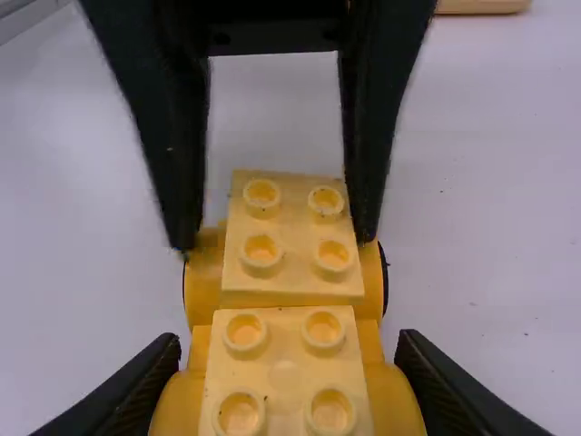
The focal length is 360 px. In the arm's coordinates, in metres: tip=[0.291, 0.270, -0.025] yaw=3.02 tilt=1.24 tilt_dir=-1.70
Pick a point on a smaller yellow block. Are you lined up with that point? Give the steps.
Smaller yellow block: at (285, 374)
Where the gripper would land if it went straight down: (294, 352)
Offset right in the picture ≈ -0.001 m
Offset up in the picture ≈ -0.015 m
Picture right, in the arm's axes = (cos(yaw), sin(yaw)) = (cos(3.02), sin(3.02)) = (-0.993, 0.121)
Picture up, in the arm's axes = (-sin(yaw), cos(yaw)) = (-0.121, -0.993)
Move = offset right × picture right + offset up × picture up = -0.001 × (-0.993, 0.121) + (-0.015) × (-0.121, -0.993) = (0.003, 0.015) m
New position = tip + move = (0.291, 0.270) + (0.003, 0.015) = (0.294, 0.285) m
Distance to move = √(0.003² + 0.015²) = 0.015 m
Lined up (within 0.02 m)? 0.015 < 0.02, so yes
